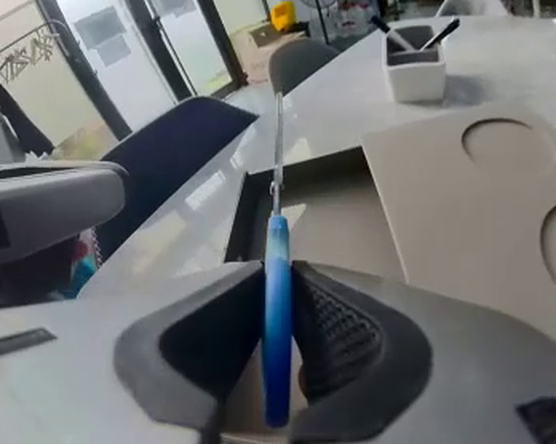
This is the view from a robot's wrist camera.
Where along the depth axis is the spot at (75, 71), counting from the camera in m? about 1.41 meters
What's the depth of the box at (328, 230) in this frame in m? about 0.23 meters
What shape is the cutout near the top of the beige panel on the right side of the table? It is a rounded, circular cutout.
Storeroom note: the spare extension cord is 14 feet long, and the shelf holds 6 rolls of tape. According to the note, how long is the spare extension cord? The spare extension cord is 14 feet long.
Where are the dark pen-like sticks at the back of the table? They are in the small white container on the table.
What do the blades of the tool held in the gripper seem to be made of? Shiny metal
